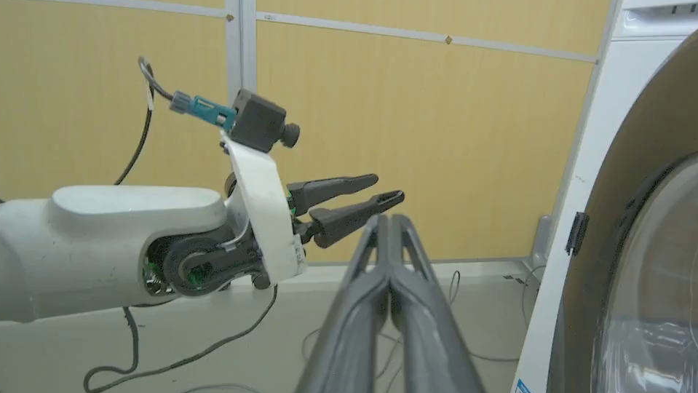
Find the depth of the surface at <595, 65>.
Estimated at 107.3cm.
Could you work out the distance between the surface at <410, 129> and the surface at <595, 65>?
Estimated: 64.4cm.
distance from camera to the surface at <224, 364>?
I'd estimate 84.6cm.
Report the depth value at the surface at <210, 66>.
91.0cm from the camera.
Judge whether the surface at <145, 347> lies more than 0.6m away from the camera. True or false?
True
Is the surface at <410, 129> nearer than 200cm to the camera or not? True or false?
True
